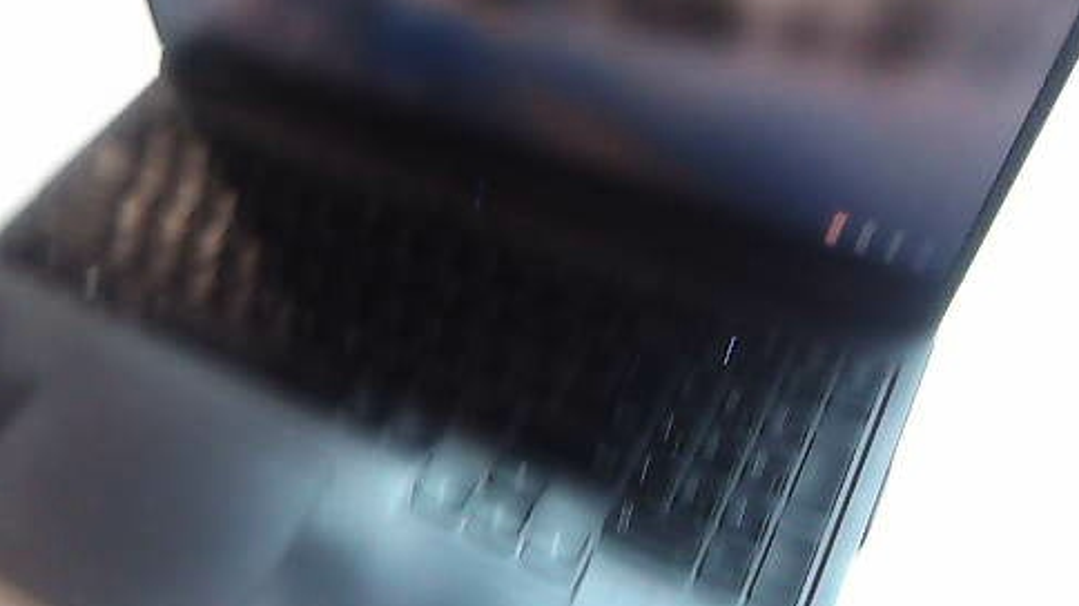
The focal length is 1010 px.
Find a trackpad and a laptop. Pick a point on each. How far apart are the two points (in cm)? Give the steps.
Trackpad: pixel (130, 504), depth ≈ 35.1 cm
Laptop: pixel (438, 382), depth ≈ 36.8 cm
Offset across the image ≈ 11.5 cm
Depth offset = 36.8 - 35.1 = 1.7 cm
Straight-line distance = sqrt(offset across the image^2 + depth offset^2) = sqrt(11.5^2 + 1.7^2) = 11.6 cm
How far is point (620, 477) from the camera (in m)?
0.339
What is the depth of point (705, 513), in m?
0.329
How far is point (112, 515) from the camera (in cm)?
35.0
